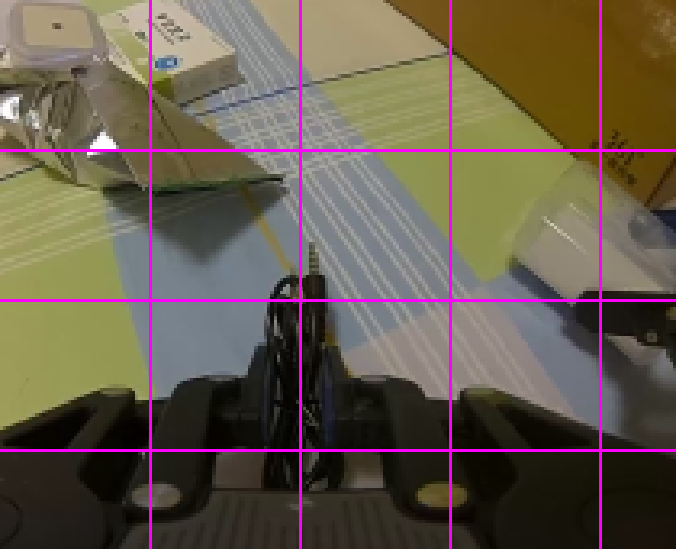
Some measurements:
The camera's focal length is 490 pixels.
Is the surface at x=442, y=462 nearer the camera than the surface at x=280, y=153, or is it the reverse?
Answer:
the surface at x=442, y=462
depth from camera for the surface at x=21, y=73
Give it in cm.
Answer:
19.4 cm
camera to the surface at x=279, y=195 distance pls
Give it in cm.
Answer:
23.4 cm
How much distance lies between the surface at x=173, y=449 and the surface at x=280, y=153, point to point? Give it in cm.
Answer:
20.3 cm
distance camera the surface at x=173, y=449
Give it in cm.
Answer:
7.2 cm
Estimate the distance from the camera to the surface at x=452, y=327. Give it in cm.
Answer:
19.8 cm
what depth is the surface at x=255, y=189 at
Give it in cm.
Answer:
23.5 cm
